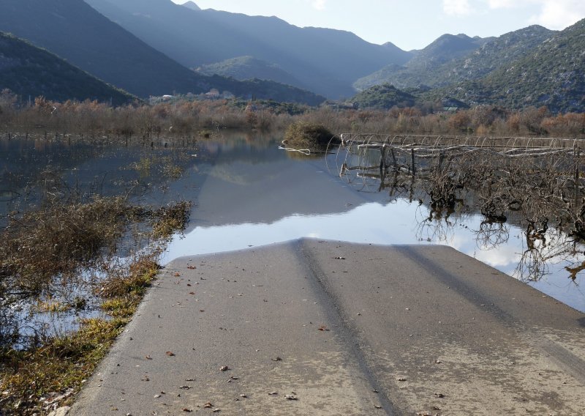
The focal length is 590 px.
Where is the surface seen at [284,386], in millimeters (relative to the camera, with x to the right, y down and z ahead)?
(-71, 1642, 5430)

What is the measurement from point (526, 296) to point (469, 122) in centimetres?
5144

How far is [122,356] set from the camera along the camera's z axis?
19.7ft

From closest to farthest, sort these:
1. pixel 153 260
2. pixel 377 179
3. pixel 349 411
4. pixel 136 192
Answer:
pixel 349 411 < pixel 153 260 < pixel 136 192 < pixel 377 179

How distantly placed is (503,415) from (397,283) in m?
4.02

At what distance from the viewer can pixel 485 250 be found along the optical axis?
462 inches

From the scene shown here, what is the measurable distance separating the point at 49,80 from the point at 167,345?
6259 cm

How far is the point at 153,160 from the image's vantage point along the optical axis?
87.2 feet

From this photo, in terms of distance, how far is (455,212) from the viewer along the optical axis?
53.8 feet

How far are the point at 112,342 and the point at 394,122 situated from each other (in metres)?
52.9

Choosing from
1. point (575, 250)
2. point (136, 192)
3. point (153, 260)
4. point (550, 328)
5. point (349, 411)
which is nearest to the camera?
point (349, 411)

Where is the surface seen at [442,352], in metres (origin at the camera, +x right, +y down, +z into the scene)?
(1.60, 1.53, 6.26)

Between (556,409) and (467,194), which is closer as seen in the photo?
(556,409)

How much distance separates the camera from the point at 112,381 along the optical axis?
545 centimetres

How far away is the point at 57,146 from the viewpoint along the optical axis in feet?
100

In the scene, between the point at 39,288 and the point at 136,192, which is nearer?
the point at 39,288

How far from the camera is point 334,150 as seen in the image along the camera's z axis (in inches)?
1618

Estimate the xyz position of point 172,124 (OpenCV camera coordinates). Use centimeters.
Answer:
(-1029, -710, 5038)

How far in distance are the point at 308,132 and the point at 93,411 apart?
126ft

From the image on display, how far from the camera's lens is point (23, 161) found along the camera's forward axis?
75.4 feet

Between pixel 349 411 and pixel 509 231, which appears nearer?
pixel 349 411

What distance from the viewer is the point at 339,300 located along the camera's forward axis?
7.96 meters

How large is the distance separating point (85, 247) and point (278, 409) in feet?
21.4
